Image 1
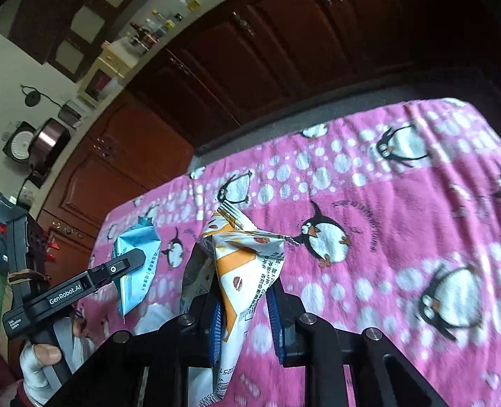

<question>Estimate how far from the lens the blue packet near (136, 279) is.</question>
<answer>About 7.3 in.</answer>
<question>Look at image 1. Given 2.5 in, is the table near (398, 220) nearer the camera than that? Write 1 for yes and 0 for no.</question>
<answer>0</answer>
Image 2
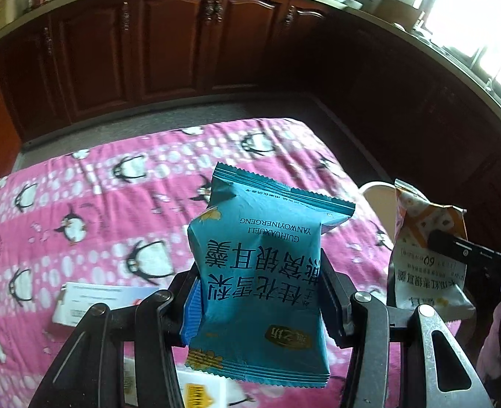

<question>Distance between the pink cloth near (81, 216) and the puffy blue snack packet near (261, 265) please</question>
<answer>That's roughly 10.0 in.</answer>
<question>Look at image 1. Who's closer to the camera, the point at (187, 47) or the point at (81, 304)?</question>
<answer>the point at (81, 304)</answer>
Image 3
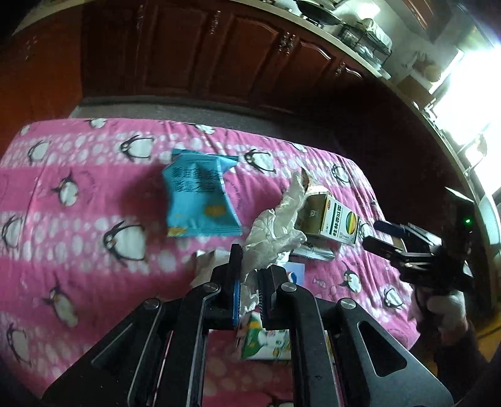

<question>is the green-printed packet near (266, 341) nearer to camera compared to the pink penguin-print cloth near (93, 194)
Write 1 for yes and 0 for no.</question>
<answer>1</answer>
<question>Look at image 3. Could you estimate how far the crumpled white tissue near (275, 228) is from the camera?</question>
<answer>Estimated at 5.1 in.</answer>
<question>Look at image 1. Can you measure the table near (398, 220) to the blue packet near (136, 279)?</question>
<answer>Around 9.4 in.</answer>
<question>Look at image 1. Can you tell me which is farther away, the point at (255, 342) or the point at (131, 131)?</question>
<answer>It would be the point at (131, 131).</answer>
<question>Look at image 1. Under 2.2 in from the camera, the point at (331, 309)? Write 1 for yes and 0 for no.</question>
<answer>0</answer>
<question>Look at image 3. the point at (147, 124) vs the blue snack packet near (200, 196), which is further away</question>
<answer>That's the point at (147, 124).</answer>
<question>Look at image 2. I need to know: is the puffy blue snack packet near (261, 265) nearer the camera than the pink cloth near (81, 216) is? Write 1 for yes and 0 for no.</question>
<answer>1</answer>
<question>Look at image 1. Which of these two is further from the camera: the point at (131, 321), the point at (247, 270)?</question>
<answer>That's the point at (131, 321).</answer>
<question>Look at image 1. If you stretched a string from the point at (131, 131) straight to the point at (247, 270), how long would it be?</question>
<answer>Estimated: 49.0 in.</answer>
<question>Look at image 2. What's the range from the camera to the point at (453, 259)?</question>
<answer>Depth: 4.9 in.</answer>
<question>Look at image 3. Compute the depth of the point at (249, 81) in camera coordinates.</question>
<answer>Around 41.0 in.</answer>
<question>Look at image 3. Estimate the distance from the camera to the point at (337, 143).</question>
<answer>The point at (337, 143) sits about 60.2 in away.</answer>
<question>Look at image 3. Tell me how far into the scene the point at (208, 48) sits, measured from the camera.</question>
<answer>That's 30.9 in.</answer>
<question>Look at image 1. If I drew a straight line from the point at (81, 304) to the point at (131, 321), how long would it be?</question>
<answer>Best guess: 12.7 in.</answer>
